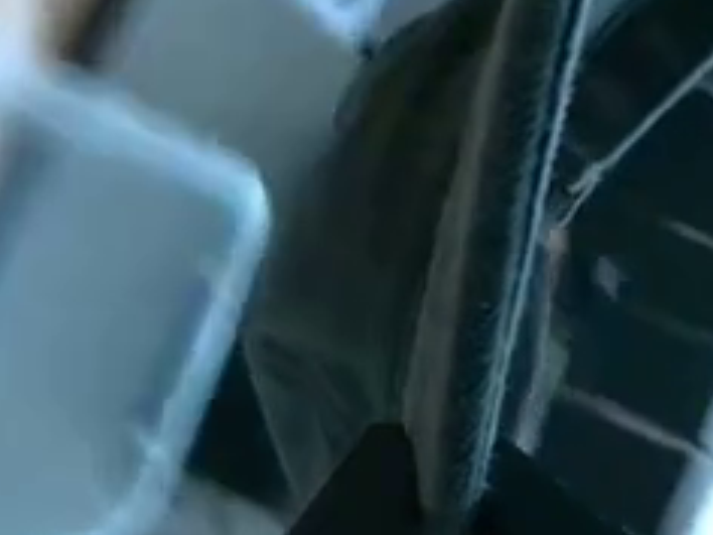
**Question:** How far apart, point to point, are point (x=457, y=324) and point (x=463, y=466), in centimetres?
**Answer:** Approximately 1.4 centimetres

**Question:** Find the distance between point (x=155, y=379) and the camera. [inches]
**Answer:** Approximately 17.8 inches

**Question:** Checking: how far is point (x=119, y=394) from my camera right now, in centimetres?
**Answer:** Approximately 45.7 centimetres

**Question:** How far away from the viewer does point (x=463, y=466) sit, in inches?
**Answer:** Approximately 3.7 inches

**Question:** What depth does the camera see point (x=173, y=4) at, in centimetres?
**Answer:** Approximately 55.3 centimetres

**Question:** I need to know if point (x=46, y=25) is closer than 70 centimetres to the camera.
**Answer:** Yes

